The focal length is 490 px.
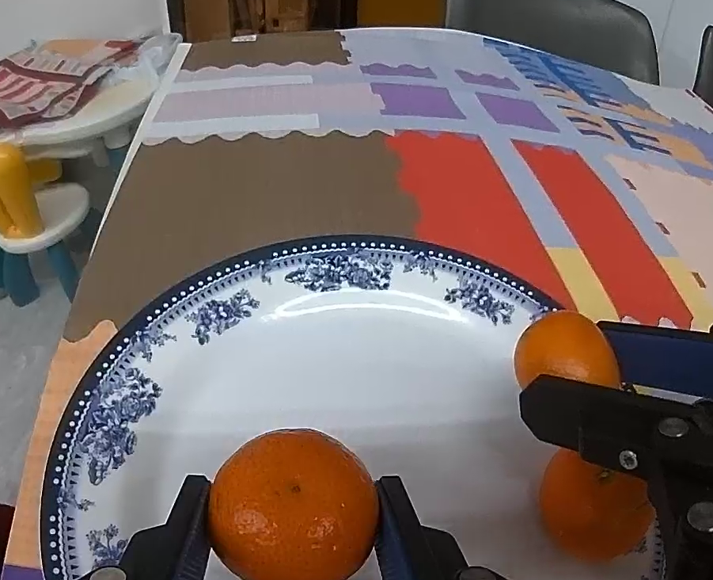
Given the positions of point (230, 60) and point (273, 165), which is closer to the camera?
point (273, 165)

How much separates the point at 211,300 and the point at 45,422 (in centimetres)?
8.1

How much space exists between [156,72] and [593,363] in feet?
3.67

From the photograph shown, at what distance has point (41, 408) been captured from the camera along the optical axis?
0.15 meters

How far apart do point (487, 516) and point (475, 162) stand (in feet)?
0.76

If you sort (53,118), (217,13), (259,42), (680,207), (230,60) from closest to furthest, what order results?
1. (680,207)
2. (230,60)
3. (259,42)
4. (53,118)
5. (217,13)

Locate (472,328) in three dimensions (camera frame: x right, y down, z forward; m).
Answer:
(0.048, 0.015, 0.196)

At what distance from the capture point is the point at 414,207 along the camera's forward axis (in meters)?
0.26

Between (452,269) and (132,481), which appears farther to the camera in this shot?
(452,269)

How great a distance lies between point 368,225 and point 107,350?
142mm

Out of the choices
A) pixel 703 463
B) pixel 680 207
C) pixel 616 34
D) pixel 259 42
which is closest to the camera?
pixel 703 463

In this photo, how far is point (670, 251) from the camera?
272 mm

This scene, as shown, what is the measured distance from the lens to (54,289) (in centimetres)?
116.5

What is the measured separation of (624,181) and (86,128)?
0.95 m

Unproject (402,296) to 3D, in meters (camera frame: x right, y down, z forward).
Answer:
(0.019, 0.003, 0.204)

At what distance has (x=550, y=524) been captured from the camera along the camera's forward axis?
128mm

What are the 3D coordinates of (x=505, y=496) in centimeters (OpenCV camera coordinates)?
(5.2, 6.7, 14.9)

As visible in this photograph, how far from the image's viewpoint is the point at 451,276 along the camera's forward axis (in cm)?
21.0

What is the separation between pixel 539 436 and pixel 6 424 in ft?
3.79

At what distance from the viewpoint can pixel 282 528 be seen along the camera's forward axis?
89mm

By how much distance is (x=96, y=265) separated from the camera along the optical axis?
0.21m

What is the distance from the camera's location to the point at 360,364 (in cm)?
18.1

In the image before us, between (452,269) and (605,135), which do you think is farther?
(605,135)
